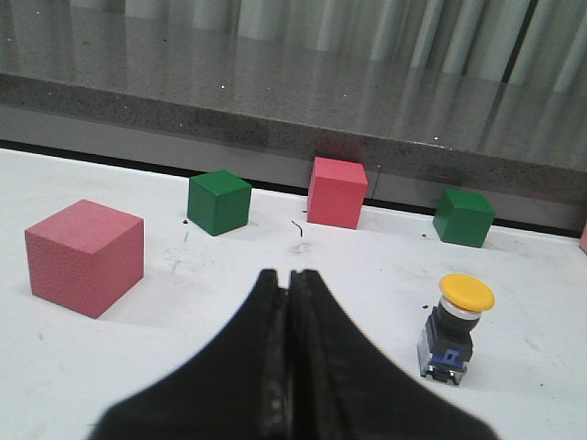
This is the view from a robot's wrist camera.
> Determine whether the green cube at (218, 199) is wider than 10cm. True or false?
False
> which of the green cube at (218, 199) and the pink cube at (86, 249) does the camera see from farther away
The green cube
> How much jaw opening does the pink cube at (86, 249) require?
9.4cm
> For the log: distance between the pink cube at (86, 249) and the green cube at (218, 199)?
15.2cm
